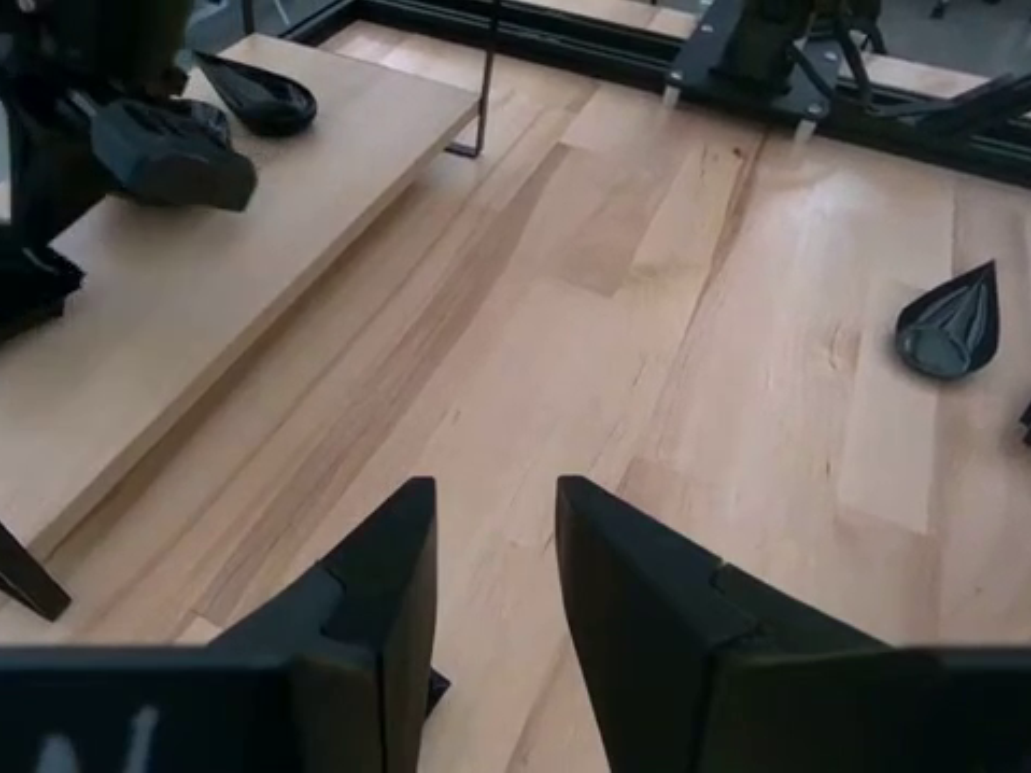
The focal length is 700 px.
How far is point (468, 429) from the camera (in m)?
0.349
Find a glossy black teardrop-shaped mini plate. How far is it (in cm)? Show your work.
Location: (945, 321)
Edges: (936, 290), (976, 369)
Size in pixels = sqrt((976 - 936)^2 + (369 - 290)^2) = 89 px
Physical size: about 5.2 cm
Depth = focal length * physical size / size in pixels = 700 * 5.2 / 89 = 40.9 cm
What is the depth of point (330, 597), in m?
0.068
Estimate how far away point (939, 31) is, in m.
2.739
